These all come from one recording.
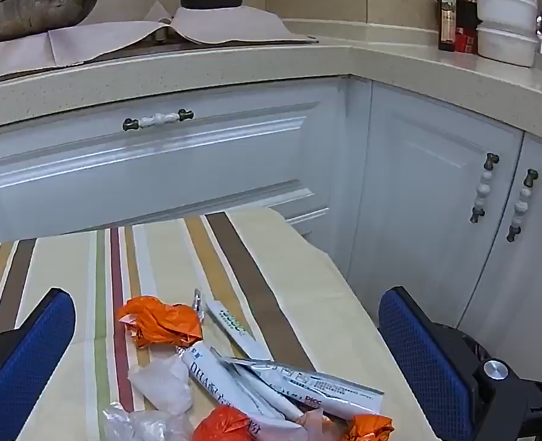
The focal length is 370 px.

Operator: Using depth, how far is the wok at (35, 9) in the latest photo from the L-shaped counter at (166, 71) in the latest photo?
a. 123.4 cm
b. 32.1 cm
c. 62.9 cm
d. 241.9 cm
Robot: b
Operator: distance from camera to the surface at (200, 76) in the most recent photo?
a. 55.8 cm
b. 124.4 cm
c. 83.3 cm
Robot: a
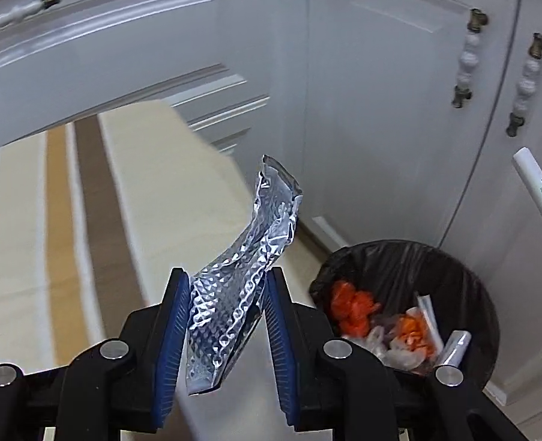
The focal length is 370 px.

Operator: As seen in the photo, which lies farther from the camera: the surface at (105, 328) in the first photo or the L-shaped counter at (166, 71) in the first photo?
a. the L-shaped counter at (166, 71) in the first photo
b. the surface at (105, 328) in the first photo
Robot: a
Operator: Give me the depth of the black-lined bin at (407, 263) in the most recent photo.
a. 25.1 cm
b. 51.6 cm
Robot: b
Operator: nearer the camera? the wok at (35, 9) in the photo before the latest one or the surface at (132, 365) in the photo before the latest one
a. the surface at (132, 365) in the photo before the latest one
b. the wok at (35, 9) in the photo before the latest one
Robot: a
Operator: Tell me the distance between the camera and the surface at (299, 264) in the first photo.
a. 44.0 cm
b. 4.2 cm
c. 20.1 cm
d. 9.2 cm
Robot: a
